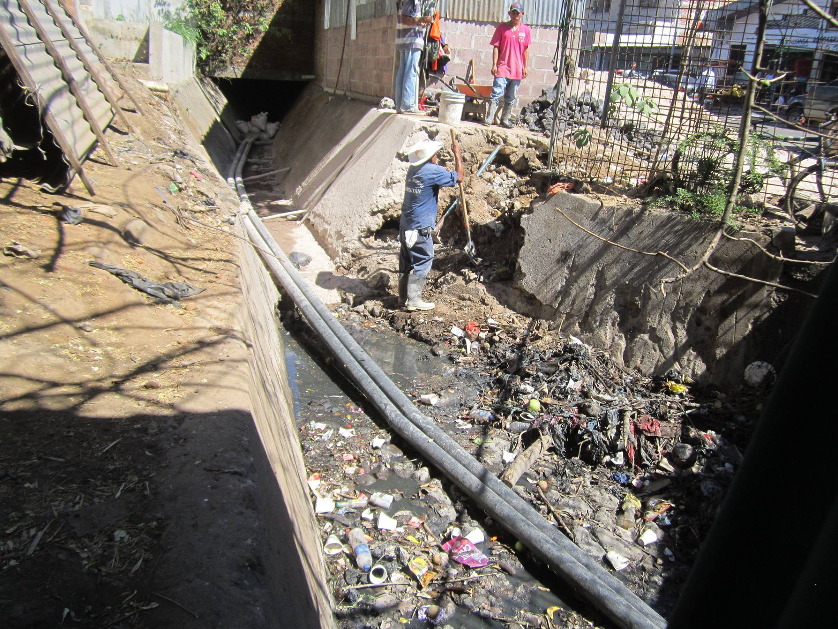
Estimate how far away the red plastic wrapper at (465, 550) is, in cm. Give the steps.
Edges: (450, 539), (480, 567)
True size ≈ 27.9 cm
Size in pixels = √((480 − 450)² + (567 − 539)²) = 41 px
Focal length ≈ 580 px
Distance from the camera = focal length × true size ÷ size in pixels = 580 × 27.9 ÷ 41 = 394.7 cm
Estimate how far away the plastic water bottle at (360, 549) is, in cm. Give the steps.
Edges: (352, 528), (368, 571)
True size ≈ 30.6 cm
Size in pixels = √((368 − 352)² + (571 − 528)²) = 46 px
Distance from the camera = focal length × true size ÷ size in pixels = 580 × 30.6 ÷ 46 = 385.8 cm
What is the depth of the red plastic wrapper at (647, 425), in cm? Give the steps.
Edges: (636, 425), (661, 425)
True size ≈ 20.9 cm
Size in pixels = 661 − 636 = 25 px
Distance from the camera = focal length × true size ÷ size in pixels = 580 × 20.9 ÷ 25 = 484.9 cm
